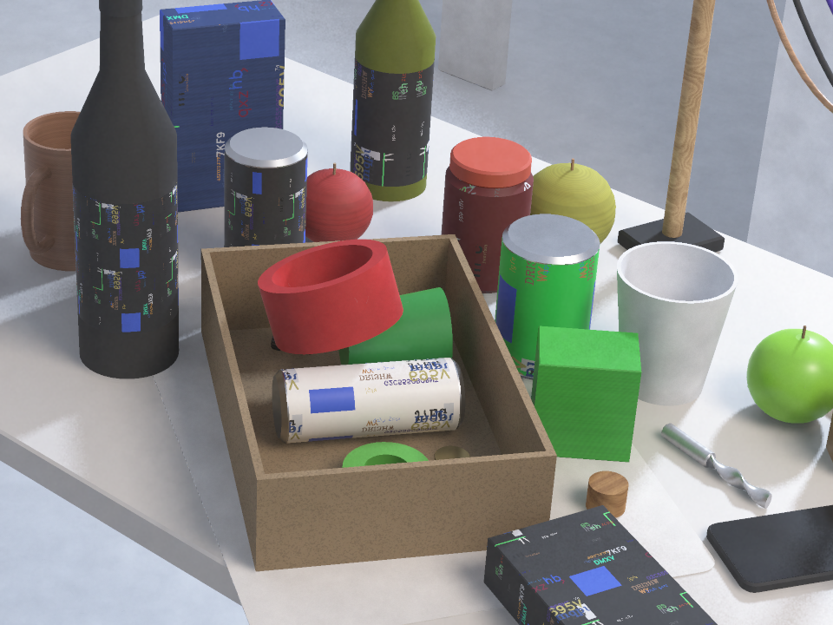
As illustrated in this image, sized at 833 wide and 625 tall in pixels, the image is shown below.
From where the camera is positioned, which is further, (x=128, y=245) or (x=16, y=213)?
(x=16, y=213)

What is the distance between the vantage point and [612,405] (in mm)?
1414

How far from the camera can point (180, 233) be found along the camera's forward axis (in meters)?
1.691

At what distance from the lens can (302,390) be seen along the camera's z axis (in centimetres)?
140.3

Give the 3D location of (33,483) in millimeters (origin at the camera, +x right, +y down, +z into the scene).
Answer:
(-530, 237, 2740)

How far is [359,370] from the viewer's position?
4.664 feet

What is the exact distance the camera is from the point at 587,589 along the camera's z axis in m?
1.253

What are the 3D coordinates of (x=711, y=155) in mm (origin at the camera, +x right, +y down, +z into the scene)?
(554, -294, 3720)

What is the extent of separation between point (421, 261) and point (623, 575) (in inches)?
15.03

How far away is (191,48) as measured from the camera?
164.6cm

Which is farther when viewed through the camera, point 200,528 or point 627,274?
point 627,274

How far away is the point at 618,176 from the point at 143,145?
90.44 inches

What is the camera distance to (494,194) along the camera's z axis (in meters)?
1.579

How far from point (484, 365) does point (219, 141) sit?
1.214 feet

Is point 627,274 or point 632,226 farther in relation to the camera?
point 632,226

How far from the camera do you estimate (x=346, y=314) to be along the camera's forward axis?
140.4 cm

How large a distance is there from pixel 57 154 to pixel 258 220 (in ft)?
0.549

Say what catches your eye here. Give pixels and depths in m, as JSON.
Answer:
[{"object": "box", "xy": [587, 391], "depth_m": 1.408}, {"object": "jar", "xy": [486, 200], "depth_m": 1.580}]
